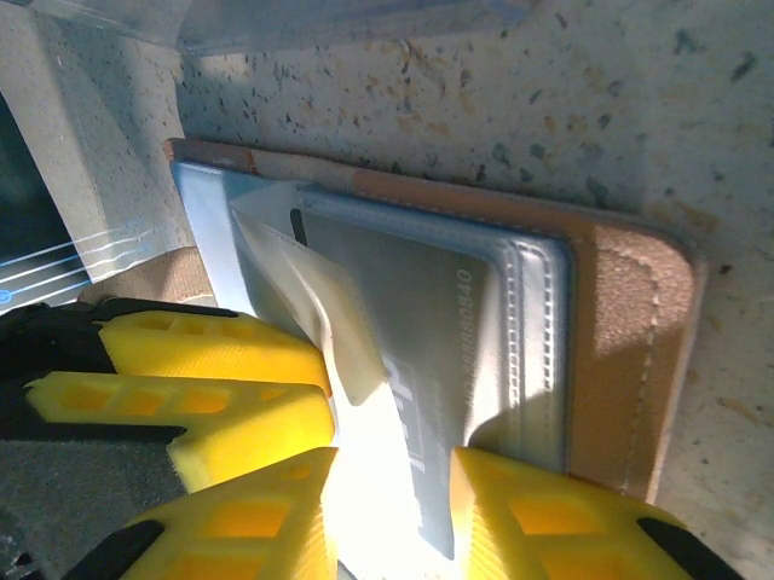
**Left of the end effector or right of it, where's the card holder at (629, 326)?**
right

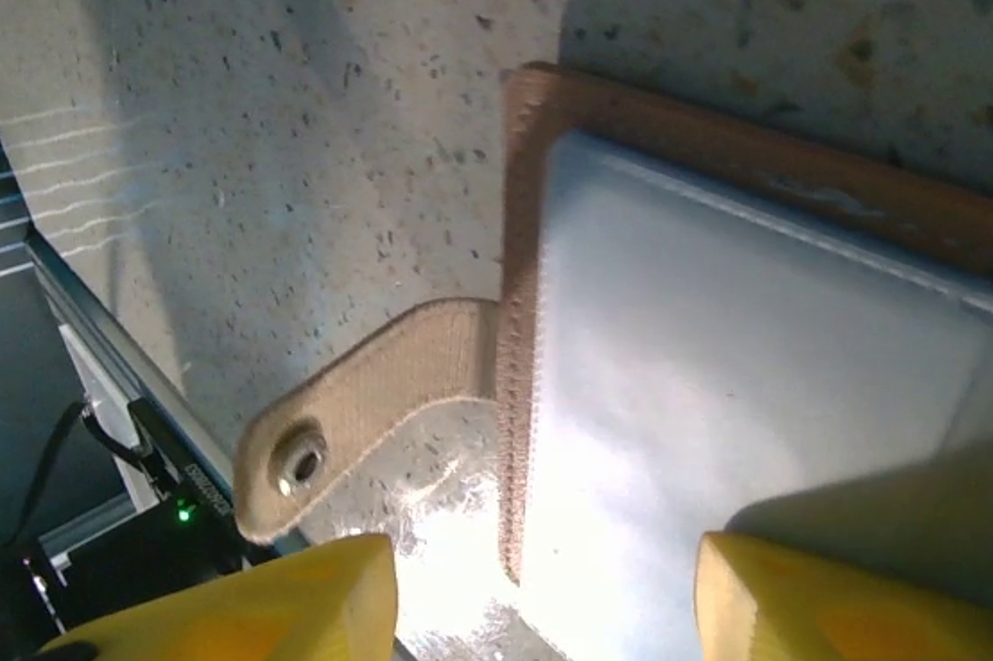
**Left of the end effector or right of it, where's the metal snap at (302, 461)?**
left

